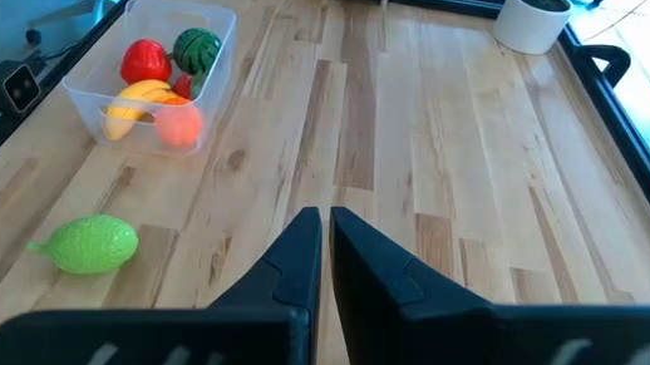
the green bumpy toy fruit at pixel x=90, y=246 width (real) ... 4 cm
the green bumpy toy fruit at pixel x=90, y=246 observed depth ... 32 cm
